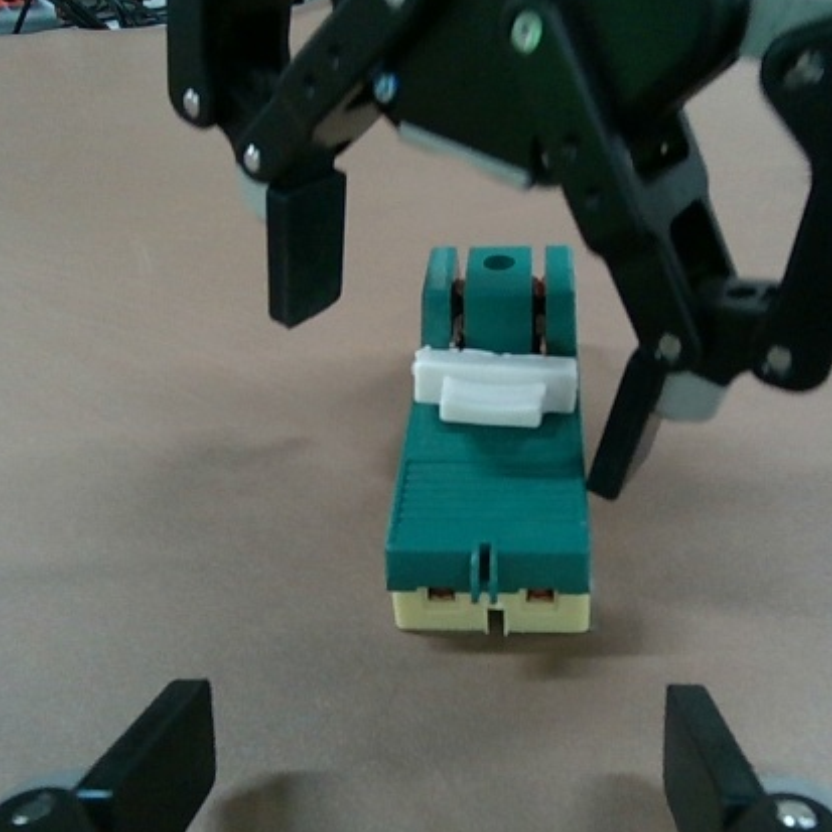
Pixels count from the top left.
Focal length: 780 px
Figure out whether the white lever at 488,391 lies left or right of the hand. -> The white lever at 488,391? right.
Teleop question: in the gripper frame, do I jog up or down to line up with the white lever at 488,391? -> It's up in the gripper's frame.
